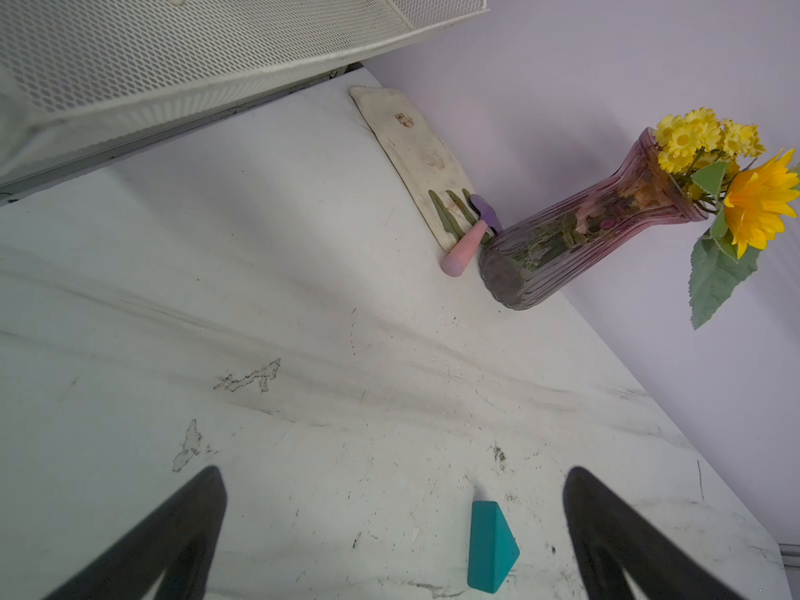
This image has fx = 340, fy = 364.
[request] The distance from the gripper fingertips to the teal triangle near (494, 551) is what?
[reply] About 235 mm
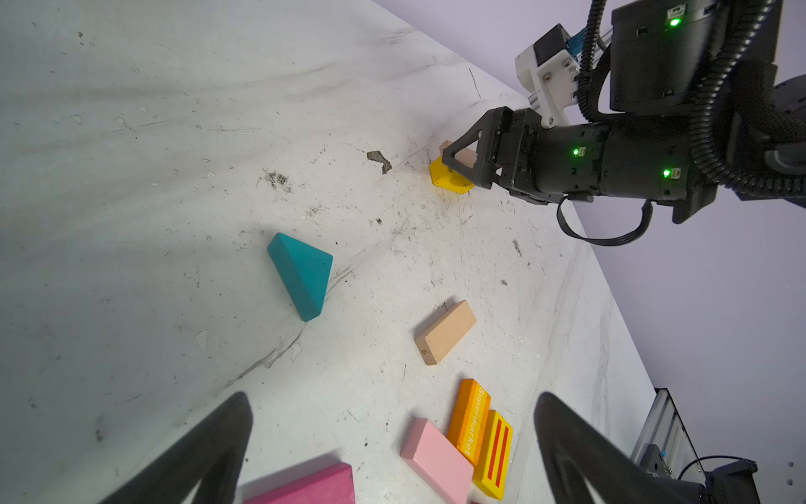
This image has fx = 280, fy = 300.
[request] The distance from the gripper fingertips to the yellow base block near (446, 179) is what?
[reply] About 298 mm
